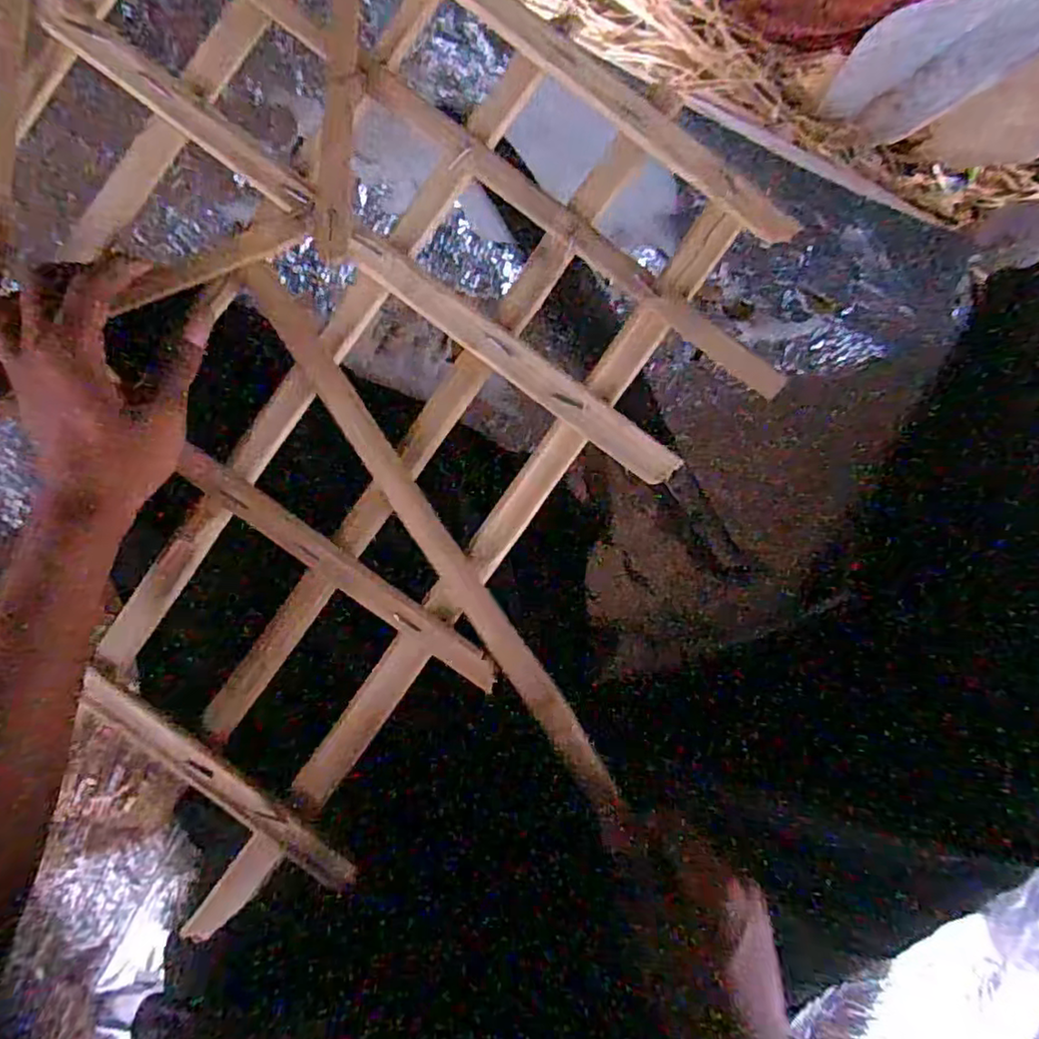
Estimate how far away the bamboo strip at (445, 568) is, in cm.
35.4
